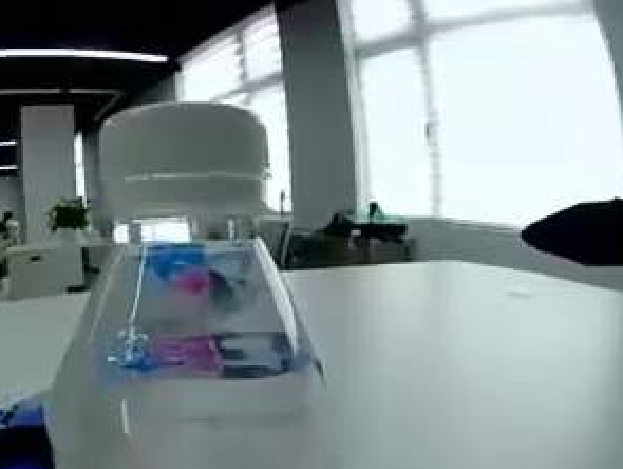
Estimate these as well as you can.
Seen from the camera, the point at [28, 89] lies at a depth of 4.6 m.
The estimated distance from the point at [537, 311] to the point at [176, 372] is 0.9 m.
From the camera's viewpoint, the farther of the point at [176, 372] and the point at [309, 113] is the point at [309, 113].
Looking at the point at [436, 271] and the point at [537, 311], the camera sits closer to the point at [537, 311].
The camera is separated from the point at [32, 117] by 4.8 m.
